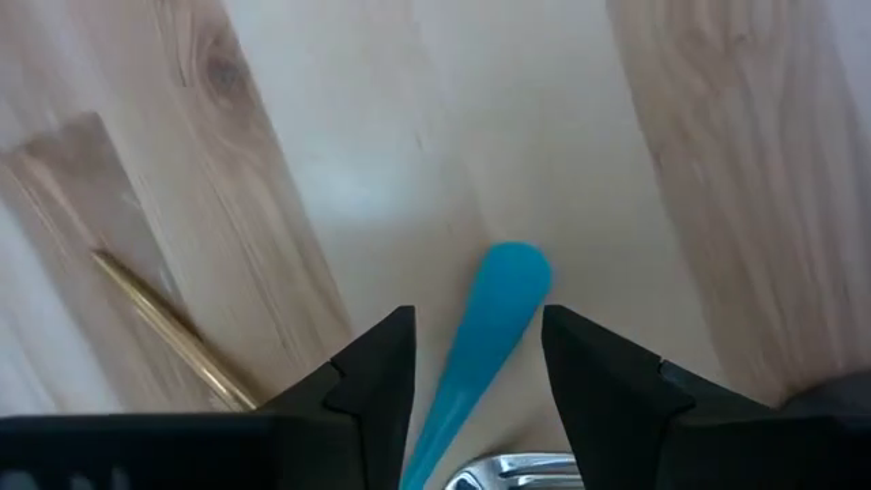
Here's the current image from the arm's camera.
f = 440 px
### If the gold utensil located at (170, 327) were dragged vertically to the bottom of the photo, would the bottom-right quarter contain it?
no

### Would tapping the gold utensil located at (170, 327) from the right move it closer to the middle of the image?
no

